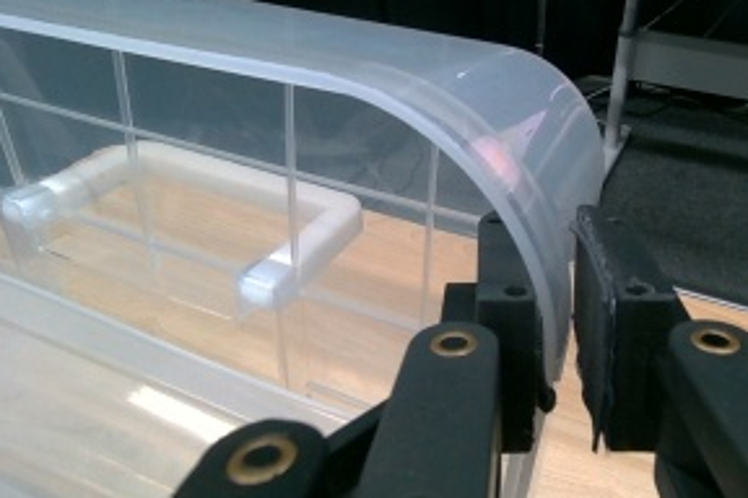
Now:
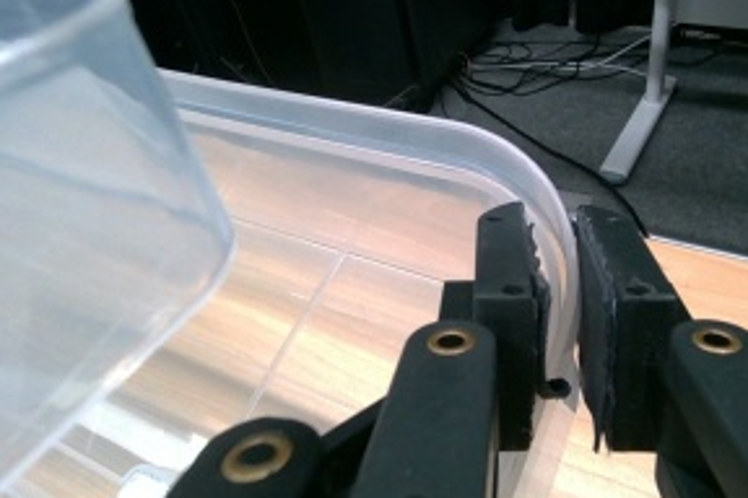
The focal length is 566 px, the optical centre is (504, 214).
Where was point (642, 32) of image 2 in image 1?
[603, 82]
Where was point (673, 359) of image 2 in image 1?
on the gripper
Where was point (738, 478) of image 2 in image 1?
on the gripper
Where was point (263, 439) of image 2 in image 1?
on the gripper
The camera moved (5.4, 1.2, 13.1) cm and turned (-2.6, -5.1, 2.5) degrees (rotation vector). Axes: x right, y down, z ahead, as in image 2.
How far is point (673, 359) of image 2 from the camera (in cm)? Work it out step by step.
In image 1: it moves with the camera, so can't triangulate
Estimated depth ≈ 7.0 cm
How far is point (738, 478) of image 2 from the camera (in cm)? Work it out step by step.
In image 1: it moves with the camera, so can't triangulate
Estimated depth ≈ 5.3 cm
